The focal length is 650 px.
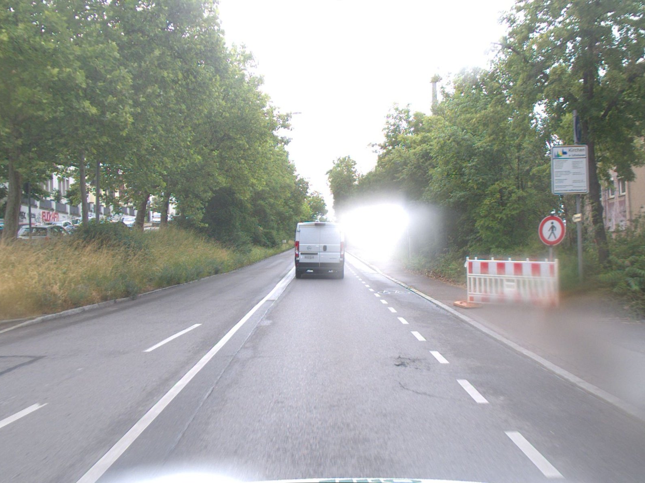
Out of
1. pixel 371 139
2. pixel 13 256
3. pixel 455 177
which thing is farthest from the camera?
pixel 371 139

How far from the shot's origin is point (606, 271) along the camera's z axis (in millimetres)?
13149

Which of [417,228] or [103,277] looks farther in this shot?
[417,228]

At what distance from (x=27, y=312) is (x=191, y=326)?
3892 millimetres

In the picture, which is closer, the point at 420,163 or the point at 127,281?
the point at 127,281

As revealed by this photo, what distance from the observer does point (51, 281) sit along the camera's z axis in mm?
14603

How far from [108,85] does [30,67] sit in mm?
1835

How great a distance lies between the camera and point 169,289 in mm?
21180

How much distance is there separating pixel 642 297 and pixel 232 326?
8073 mm

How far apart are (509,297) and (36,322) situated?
9.67 m

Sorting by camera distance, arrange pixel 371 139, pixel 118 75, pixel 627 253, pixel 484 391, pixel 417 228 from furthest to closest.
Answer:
pixel 371 139
pixel 417 228
pixel 118 75
pixel 627 253
pixel 484 391

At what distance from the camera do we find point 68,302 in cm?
1470

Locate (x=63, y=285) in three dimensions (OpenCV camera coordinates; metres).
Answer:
(-5.87, 0.95, 14.91)

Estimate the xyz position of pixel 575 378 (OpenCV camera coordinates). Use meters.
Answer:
(2.81, 1.45, 7.16)

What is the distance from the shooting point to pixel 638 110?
13.7m

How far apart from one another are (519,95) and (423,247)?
57.5 feet

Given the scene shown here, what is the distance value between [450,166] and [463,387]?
1813 centimetres

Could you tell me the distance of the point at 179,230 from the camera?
41.7 m

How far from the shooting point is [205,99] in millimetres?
22900

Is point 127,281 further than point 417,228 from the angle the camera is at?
No

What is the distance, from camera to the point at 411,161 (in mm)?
31363

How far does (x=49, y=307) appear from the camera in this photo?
45.6ft

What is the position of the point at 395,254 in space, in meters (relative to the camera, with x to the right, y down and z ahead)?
(4.66, 0.79, 41.34)
